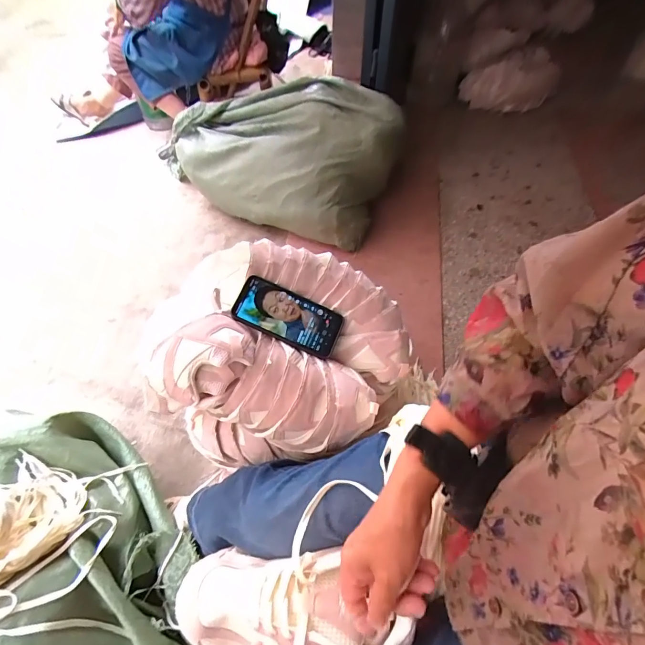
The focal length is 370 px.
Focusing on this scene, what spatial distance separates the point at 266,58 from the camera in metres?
1.463

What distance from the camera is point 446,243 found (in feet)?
4.139

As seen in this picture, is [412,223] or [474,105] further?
[474,105]

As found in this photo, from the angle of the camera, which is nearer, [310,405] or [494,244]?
[310,405]

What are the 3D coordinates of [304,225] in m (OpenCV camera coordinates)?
(-0.056, -0.295, 1.136)

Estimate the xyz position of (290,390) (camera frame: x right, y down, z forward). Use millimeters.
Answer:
(-45, 96, 526)

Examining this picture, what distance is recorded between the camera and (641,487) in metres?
0.190

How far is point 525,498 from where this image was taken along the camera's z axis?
0.280 metres

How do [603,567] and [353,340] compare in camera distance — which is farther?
[353,340]

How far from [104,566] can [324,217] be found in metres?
0.962

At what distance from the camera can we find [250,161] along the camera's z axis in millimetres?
1142

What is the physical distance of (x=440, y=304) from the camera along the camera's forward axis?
3.604 feet

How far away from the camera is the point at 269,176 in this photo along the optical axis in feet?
3.671

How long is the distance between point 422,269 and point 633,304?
3.118 ft

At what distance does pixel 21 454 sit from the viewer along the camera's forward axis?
64.5 cm

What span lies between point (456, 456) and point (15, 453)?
0.727 m

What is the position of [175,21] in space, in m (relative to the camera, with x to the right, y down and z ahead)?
(-0.495, -1.017, 1.263)

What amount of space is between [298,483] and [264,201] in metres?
0.923

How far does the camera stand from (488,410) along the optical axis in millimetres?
310

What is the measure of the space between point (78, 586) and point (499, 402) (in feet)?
2.250

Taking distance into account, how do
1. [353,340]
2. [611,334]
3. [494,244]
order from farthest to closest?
[494,244] → [353,340] → [611,334]

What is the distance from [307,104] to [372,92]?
198 millimetres

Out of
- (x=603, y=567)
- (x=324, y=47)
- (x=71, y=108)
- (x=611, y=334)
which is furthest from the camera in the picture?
(x=324, y=47)
